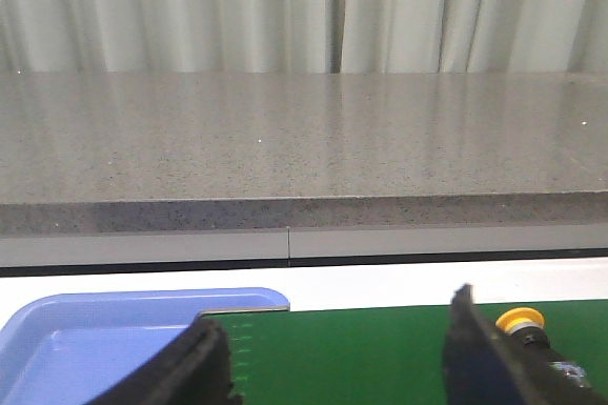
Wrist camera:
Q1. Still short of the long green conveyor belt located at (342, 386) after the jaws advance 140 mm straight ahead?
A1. Yep

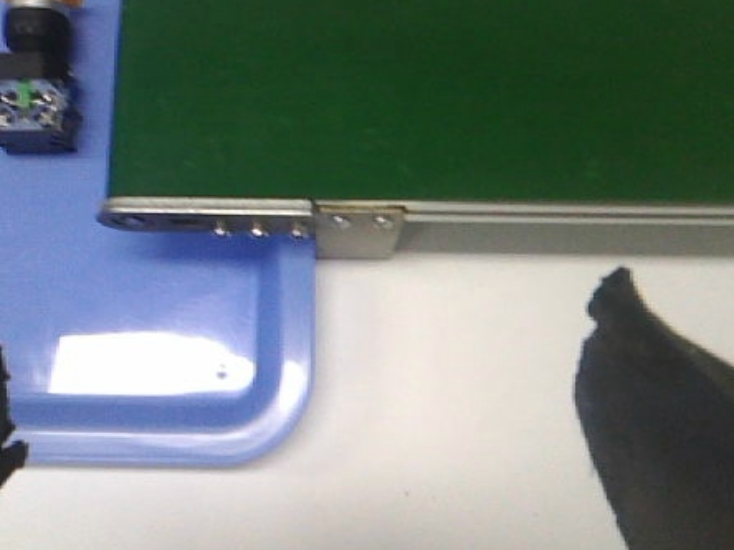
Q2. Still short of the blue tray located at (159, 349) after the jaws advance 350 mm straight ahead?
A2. Nope

